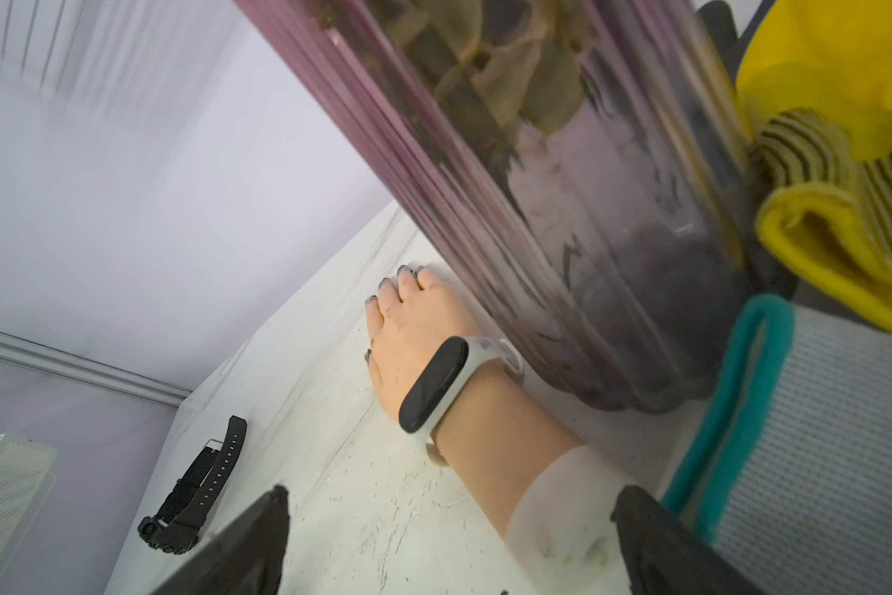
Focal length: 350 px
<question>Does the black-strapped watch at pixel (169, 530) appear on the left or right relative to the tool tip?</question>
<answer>Left</answer>
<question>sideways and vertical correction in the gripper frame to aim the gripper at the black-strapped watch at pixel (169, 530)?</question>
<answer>28.1 cm left; 25.6 cm down</answer>
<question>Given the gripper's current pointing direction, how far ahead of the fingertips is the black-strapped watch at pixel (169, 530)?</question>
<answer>15.6 cm</answer>
